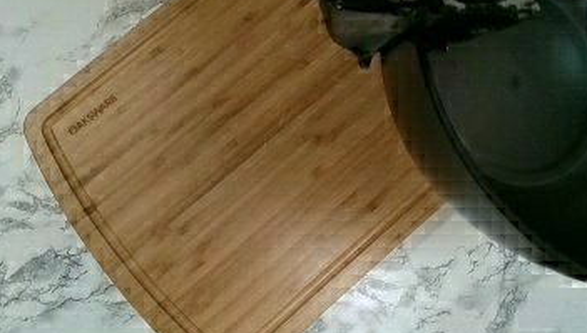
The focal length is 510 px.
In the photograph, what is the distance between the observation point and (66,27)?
472mm

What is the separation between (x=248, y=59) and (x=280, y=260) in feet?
0.576

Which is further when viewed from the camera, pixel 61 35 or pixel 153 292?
pixel 61 35

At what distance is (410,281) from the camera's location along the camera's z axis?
433 millimetres

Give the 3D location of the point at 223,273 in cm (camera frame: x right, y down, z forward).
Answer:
(-5.7, 8.8, 42.6)

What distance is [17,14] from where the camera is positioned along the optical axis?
1.564 feet

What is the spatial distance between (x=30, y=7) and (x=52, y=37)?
0.038m

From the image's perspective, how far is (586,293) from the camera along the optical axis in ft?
1.394

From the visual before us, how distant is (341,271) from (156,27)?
0.884 ft

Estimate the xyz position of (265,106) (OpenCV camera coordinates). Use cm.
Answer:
(-2.5, -5.2, 44.5)

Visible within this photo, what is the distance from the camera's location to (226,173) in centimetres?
43.7

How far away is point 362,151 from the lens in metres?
0.434

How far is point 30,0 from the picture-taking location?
1.567 ft

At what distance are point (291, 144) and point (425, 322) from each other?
182mm

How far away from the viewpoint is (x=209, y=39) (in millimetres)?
457

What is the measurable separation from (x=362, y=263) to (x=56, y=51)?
1.091 ft

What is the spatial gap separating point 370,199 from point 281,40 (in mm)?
159

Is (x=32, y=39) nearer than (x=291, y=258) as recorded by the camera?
No

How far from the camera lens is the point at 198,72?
0.453 meters

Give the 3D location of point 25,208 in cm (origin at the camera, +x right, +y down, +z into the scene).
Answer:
(-23.5, 3.7, 45.6)
